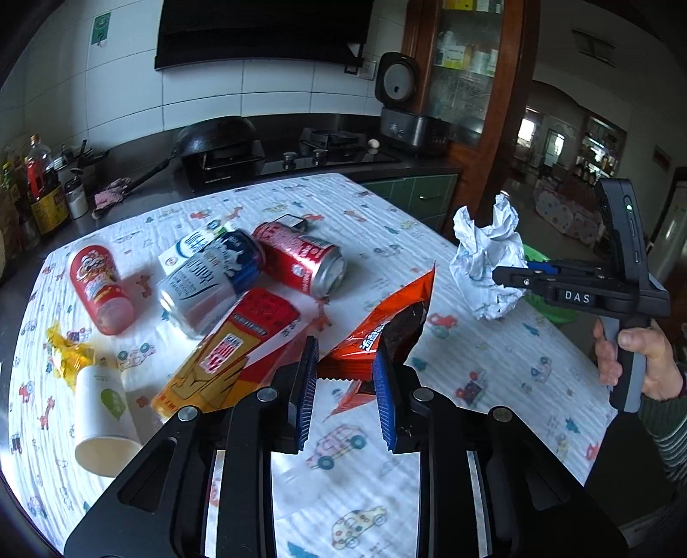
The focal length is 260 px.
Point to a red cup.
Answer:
(101, 288)

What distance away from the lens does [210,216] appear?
1.431ft

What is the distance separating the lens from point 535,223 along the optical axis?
2883 millimetres

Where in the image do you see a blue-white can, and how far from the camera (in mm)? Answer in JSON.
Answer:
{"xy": [211, 283], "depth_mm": 220}

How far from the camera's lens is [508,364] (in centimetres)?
26.0

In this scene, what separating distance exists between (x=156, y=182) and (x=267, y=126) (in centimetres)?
55.9

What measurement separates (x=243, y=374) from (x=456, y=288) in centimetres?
30.4

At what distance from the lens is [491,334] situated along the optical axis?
296 millimetres

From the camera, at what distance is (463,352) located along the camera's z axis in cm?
27.1

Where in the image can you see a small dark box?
(294, 221)

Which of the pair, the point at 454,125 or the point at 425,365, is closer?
the point at 425,365

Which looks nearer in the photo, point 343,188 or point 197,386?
point 197,386

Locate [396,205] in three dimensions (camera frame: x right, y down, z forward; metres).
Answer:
(0.192, -0.271, 0.964)

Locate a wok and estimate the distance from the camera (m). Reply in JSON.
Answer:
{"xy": [215, 137], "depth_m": 0.641}

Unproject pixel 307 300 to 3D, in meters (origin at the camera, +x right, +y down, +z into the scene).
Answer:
(-0.045, 0.027, 0.308)

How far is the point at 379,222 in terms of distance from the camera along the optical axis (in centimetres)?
48.0

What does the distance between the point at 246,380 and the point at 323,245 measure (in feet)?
0.539

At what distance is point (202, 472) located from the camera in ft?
0.152

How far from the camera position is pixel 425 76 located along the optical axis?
1044mm

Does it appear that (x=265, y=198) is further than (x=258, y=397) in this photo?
Yes

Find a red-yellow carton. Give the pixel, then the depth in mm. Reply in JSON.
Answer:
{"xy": [228, 356], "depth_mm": 168}

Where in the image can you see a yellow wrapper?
[69,356]

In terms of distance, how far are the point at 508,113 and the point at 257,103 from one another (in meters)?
1.076
